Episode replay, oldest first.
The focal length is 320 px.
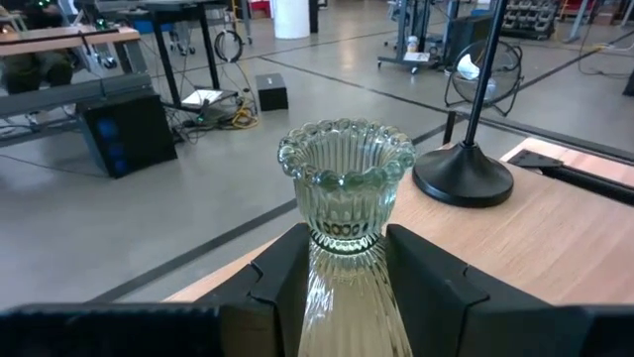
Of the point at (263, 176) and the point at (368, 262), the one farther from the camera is the point at (263, 176).
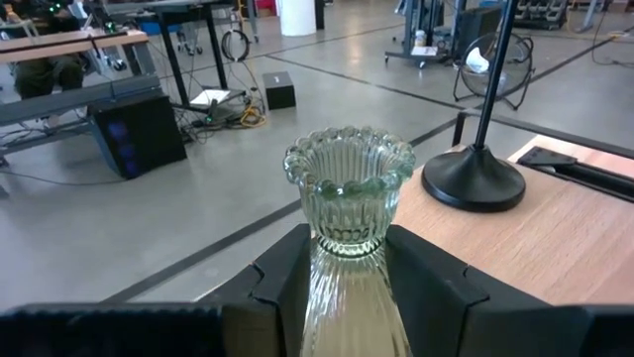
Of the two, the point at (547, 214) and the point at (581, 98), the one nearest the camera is the point at (547, 214).
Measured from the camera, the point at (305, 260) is 9cm away.
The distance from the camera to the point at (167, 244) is 160cm.
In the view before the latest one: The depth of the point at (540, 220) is 20cm.
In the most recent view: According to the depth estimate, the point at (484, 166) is 22cm from the camera.
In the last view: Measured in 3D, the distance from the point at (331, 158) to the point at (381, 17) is 655cm.
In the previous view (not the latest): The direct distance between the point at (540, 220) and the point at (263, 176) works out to 191cm.
